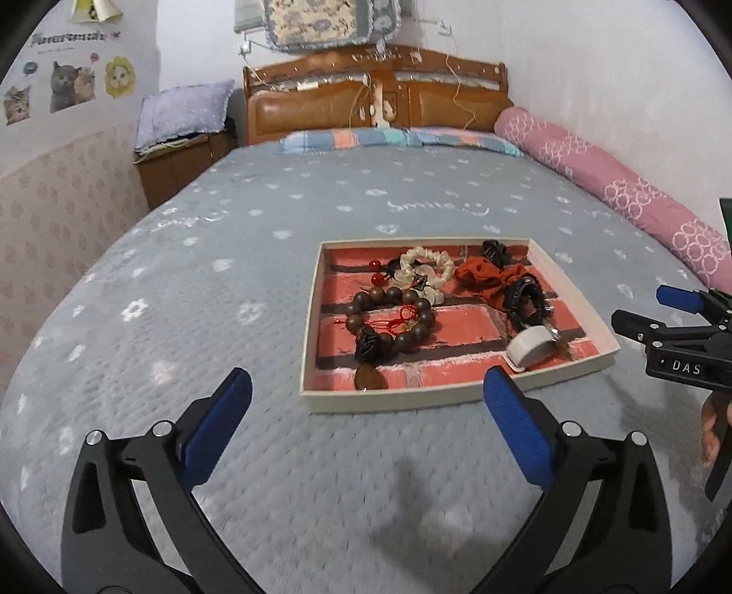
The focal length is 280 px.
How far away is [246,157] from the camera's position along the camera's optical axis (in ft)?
3.87

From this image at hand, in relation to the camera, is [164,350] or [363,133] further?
[363,133]

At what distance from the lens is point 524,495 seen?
0.495ft

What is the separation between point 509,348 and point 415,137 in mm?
1334

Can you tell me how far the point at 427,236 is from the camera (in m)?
0.48

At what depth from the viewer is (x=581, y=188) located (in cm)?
87.3

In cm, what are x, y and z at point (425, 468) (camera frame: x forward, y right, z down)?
(18.3, 4.6, 13.6)

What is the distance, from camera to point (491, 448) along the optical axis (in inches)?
7.49

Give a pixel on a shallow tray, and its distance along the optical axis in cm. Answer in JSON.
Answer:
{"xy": [571, 297], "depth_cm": 30.5}

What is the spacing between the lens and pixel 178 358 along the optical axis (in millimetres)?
259

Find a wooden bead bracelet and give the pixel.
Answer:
(389,320)

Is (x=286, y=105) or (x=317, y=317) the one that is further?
(x=286, y=105)

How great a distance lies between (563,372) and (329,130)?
1544mm

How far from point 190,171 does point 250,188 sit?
1008mm

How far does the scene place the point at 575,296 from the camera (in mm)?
297

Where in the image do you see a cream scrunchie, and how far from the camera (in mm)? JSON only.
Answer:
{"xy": [425, 270], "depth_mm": 349}

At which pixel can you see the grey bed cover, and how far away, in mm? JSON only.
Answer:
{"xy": [228, 283], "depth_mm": 372}

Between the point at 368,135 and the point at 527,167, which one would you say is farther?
the point at 368,135

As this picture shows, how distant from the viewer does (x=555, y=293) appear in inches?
13.42

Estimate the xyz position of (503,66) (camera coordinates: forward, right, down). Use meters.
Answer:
(1.370, 0.998, -1.623)

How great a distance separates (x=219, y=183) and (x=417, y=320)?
0.88 m
